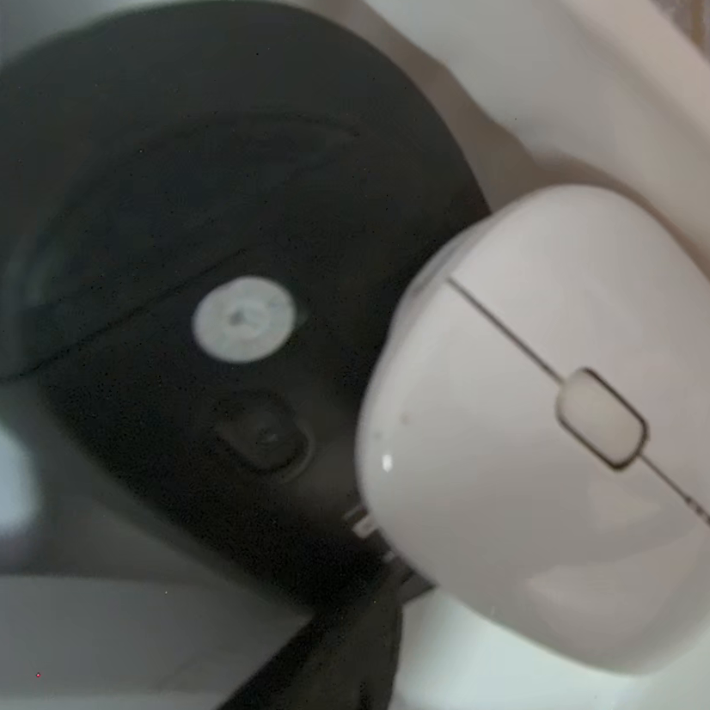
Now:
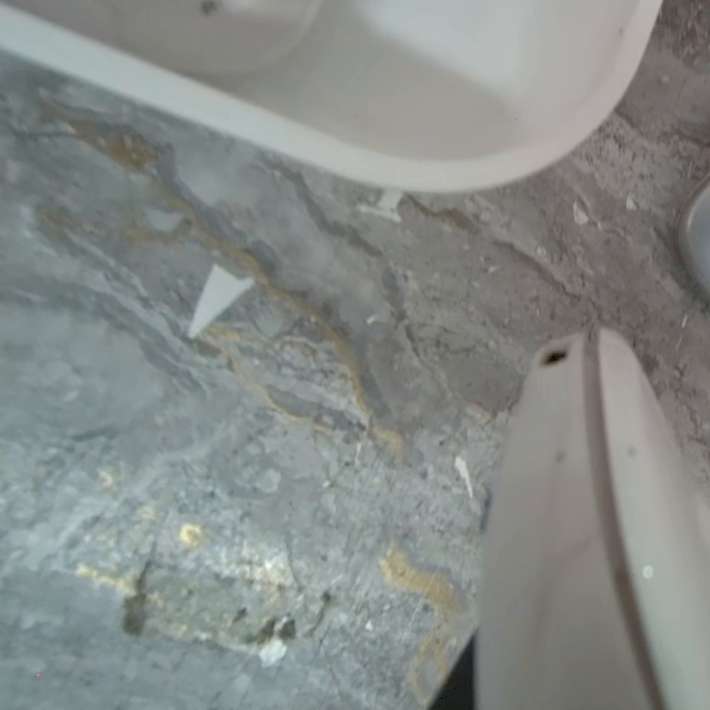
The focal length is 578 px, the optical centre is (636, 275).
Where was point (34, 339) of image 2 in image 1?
out of view
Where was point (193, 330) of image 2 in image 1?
out of view
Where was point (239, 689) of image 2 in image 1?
out of view
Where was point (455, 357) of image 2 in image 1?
out of view
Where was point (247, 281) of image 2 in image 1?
out of view
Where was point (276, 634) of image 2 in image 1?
out of view
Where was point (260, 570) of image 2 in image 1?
out of view
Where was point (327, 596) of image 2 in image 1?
out of view
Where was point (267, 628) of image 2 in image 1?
out of view
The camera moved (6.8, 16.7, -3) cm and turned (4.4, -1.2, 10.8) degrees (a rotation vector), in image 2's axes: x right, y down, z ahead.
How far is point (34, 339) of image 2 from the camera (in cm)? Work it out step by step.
In image 1: out of view, so can't triangulate
Estimated depth ≈ 13.9 cm
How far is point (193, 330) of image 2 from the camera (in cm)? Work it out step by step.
In image 1: out of view, so can't triangulate
Estimated depth ≈ 15.2 cm
